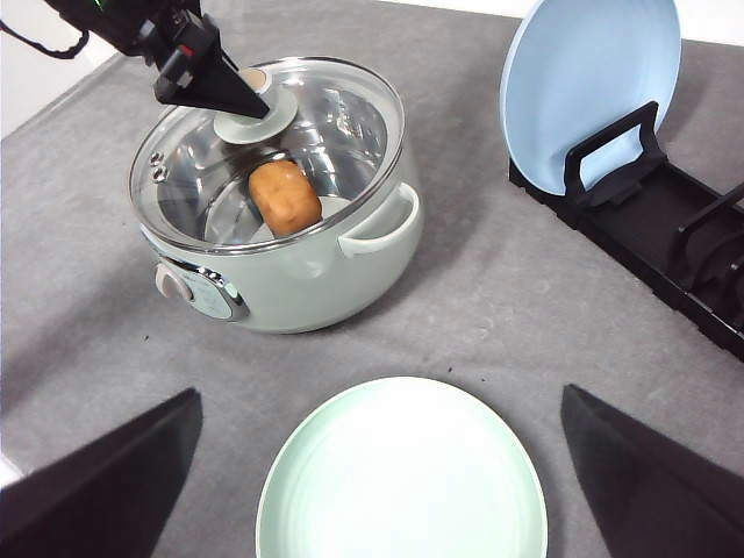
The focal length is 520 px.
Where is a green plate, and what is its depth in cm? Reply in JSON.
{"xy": [401, 467], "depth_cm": 39.9}
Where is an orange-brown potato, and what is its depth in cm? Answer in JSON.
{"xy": [285, 198], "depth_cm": 47.1}
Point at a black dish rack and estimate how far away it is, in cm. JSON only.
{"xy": [655, 217], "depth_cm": 49.1}
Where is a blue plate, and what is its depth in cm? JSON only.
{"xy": [587, 61], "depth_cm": 48.2}
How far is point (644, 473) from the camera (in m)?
0.089
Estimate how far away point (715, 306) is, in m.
0.413
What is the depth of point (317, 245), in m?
0.392
